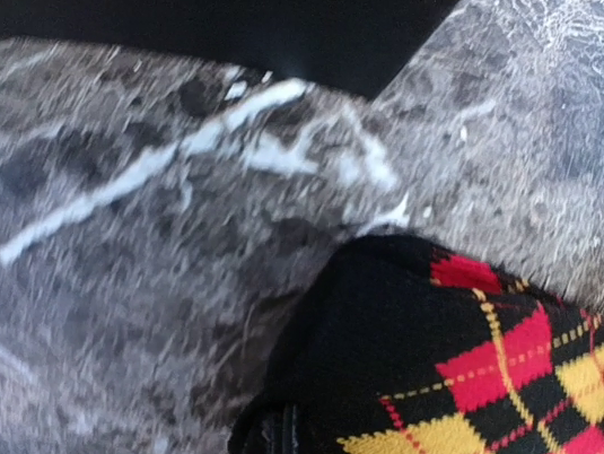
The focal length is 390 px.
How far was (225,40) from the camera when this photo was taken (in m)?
0.089

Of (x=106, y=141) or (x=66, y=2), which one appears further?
(x=106, y=141)

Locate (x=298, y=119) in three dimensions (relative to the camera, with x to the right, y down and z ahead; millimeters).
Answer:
(-1, -30, 106)

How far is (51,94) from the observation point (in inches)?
3.85

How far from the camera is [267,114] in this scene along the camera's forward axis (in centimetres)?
10.5

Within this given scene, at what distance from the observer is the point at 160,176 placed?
101mm

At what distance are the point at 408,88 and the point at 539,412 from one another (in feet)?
0.376

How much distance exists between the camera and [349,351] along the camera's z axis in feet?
0.324

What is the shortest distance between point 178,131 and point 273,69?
3.2 centimetres

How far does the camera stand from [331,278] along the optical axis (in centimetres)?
10.4

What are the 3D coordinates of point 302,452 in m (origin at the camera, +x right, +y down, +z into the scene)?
(0.001, 0.044, 0.067)

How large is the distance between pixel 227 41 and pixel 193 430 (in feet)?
0.352

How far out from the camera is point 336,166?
0.107 metres

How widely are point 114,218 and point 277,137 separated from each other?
0.167ft

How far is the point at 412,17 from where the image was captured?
65mm

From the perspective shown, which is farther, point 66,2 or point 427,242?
point 427,242

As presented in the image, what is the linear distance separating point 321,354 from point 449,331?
0.037 metres

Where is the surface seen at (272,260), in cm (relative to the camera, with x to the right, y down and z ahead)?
(-0.8, 0.9, 10.4)

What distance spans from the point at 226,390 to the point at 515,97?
0.132m

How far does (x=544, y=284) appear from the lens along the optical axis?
4.49 inches

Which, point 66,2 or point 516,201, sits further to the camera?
point 516,201
